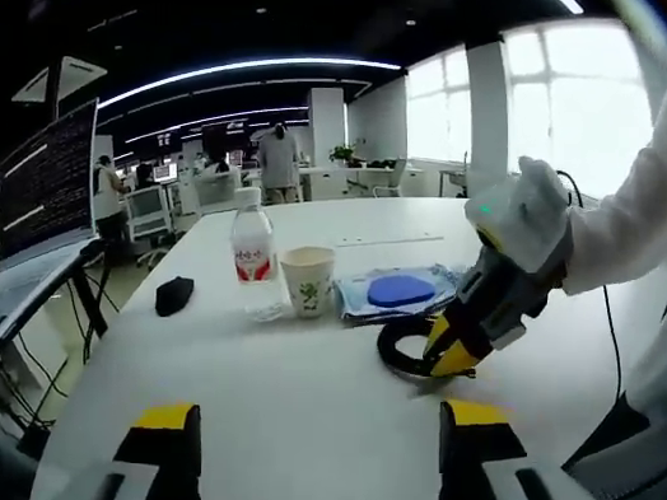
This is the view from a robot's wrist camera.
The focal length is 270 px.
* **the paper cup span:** 3.8 inches.
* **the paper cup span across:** 2.2 inches.
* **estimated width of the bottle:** 1.9 inches.
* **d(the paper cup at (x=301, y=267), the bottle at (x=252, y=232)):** 2.8 inches.
